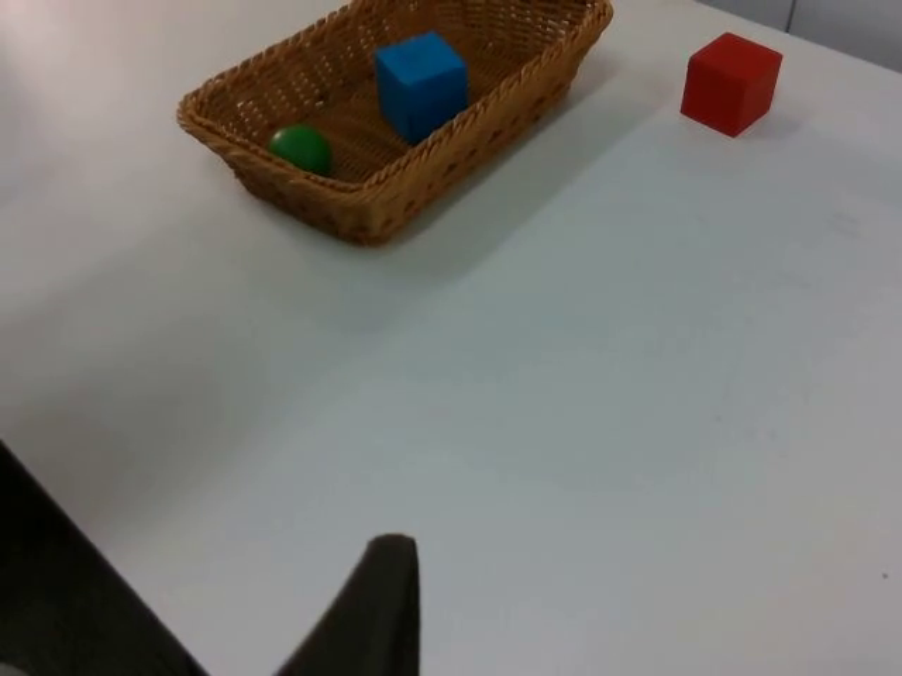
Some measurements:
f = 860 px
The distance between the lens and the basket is 55cm.
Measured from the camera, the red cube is 62cm away.
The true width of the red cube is 7cm.
